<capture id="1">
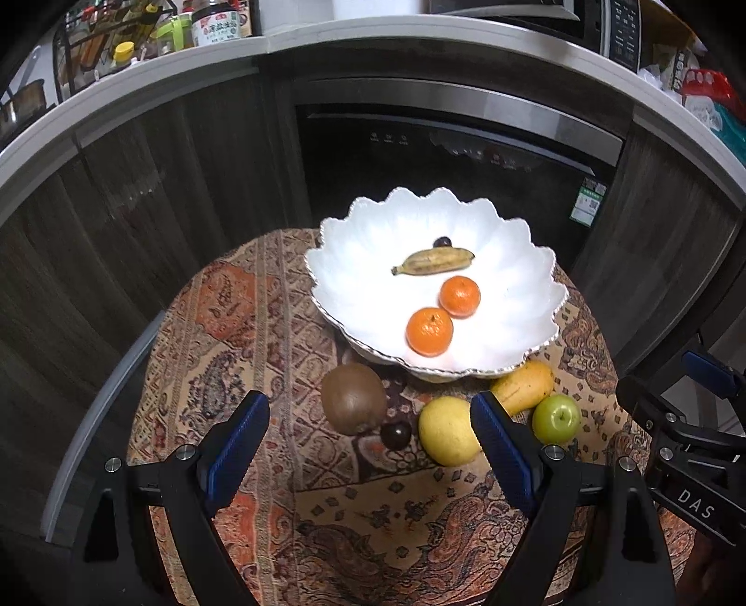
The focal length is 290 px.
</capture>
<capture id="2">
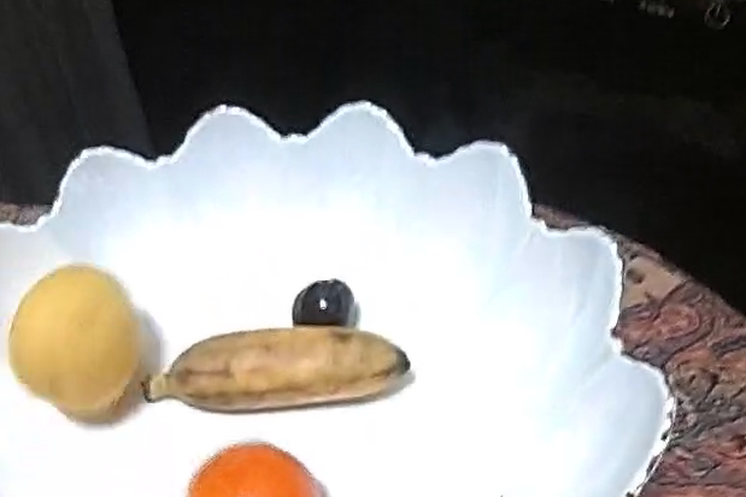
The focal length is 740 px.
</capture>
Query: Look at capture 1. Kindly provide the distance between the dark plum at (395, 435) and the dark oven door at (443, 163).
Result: Approximately 0.436 m.
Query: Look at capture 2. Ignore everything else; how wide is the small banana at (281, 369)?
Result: Approximately 0.031 m.
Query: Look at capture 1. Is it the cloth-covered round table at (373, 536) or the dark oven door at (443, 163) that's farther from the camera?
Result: The dark oven door.
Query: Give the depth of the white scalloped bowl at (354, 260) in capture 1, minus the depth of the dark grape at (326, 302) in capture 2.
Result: 0.059 m.
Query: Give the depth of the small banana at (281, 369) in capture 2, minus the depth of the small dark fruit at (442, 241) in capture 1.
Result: -0.094 m.
